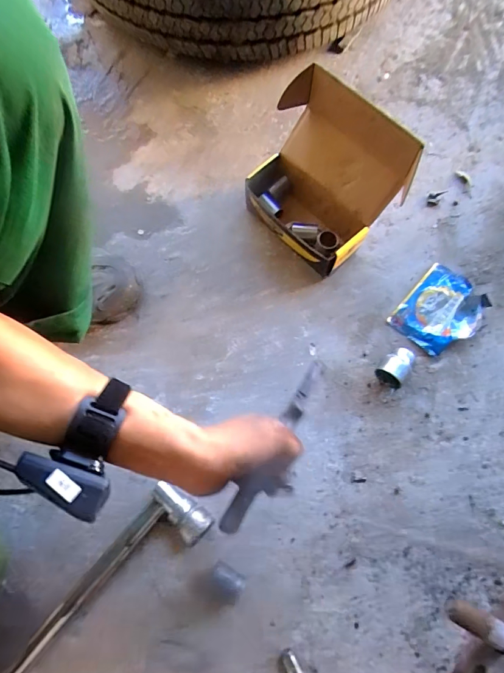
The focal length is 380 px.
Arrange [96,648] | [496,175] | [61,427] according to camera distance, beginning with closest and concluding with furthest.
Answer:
[61,427]
[96,648]
[496,175]

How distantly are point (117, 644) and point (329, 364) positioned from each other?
42.6 cm

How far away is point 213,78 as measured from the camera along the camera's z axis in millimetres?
650

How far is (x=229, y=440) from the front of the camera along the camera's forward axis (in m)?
0.32

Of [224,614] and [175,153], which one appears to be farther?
[175,153]

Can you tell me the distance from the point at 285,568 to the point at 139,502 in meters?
0.20

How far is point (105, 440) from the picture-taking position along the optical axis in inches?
11.71

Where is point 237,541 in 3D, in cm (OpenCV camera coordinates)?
(-1.9, 25.5, 47.6)

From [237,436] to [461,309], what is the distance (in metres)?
0.39

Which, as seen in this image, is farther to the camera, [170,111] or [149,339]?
[170,111]

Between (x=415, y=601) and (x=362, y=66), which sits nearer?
(x=415, y=601)

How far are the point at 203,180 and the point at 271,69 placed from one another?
23.3 centimetres

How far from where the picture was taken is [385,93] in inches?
25.64

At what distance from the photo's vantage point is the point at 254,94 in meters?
0.65

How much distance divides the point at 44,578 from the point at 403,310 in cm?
58.1

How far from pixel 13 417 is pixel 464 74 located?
836 mm

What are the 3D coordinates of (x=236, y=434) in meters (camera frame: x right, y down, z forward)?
(-0.013, 0.085, 0.328)

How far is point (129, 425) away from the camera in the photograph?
30.7cm

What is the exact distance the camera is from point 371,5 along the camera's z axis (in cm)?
62.9

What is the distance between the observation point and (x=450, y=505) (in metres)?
0.48

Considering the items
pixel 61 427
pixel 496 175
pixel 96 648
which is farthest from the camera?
pixel 496 175

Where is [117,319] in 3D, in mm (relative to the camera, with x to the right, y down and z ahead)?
(-194, -25, 549)

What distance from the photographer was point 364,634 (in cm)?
44.6
